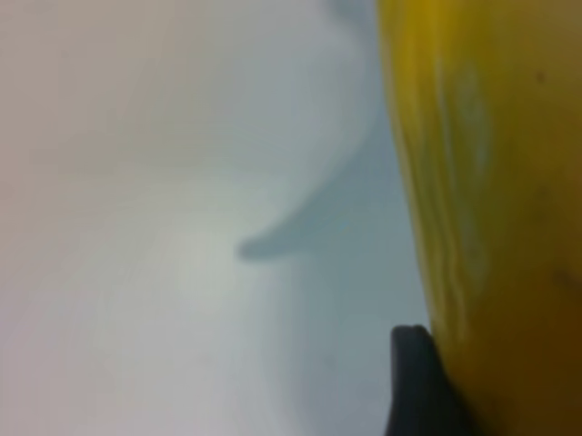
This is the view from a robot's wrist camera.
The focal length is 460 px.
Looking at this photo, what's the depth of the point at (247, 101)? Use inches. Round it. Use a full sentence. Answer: Judging by eye, the point at (247, 101) is 9 inches from the camera.
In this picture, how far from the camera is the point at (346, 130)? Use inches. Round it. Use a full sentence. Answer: In this image, the depth of the point at (346, 130) is roughly 9 inches.
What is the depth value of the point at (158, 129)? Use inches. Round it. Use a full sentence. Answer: The camera is separated from the point at (158, 129) by 9 inches.
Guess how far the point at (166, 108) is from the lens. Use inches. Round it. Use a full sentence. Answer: Seen from the camera, the point at (166, 108) lies at a depth of 9 inches.
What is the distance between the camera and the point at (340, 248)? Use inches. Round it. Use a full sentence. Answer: The distance between the lens and the point at (340, 248) is 10 inches.
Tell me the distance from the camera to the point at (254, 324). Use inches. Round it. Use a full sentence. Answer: Looking through the camera, the point at (254, 324) is about 10 inches away.
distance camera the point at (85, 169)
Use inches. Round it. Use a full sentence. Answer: In this image, the depth of the point at (85, 169) is roughly 9 inches.
